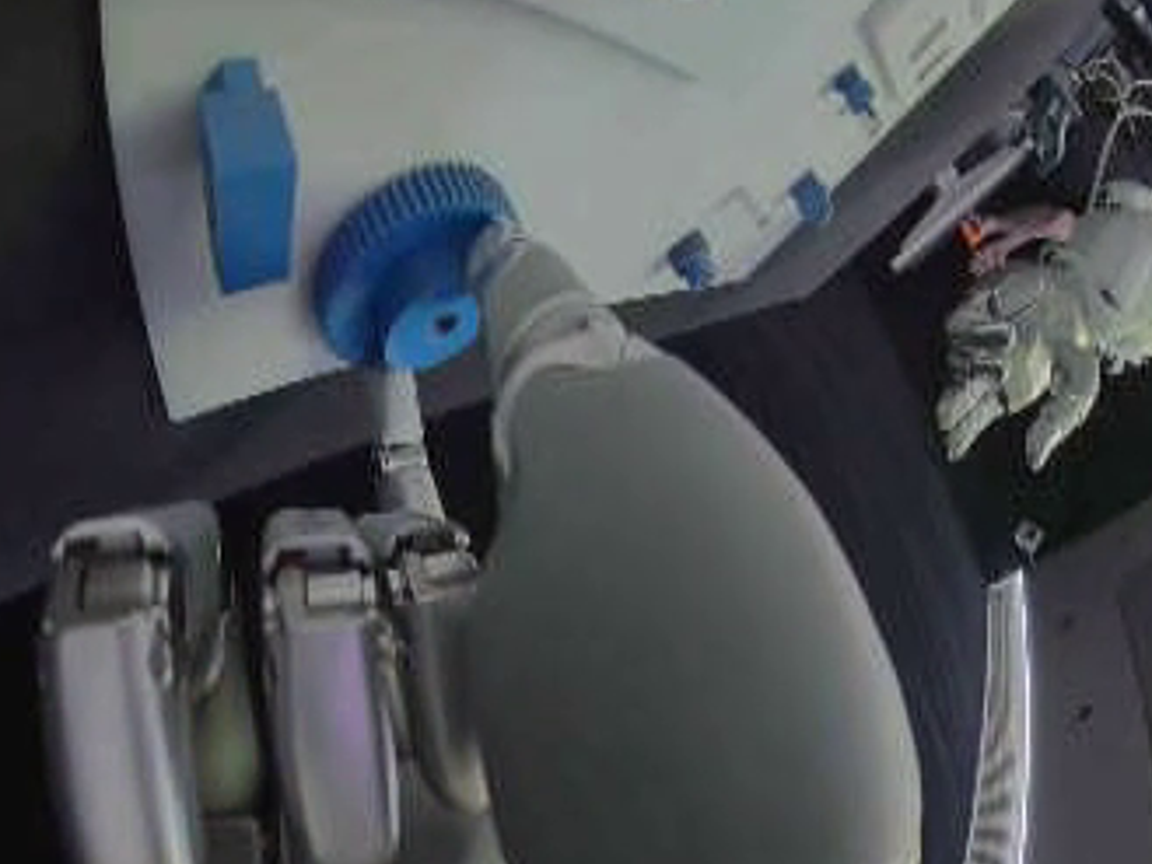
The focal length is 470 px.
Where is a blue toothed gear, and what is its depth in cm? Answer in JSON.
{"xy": [390, 288], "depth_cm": 11.3}
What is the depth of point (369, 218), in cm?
10.3
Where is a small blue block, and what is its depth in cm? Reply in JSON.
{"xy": [250, 159], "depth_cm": 5.2}
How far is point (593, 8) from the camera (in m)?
0.077
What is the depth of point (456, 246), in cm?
11.3
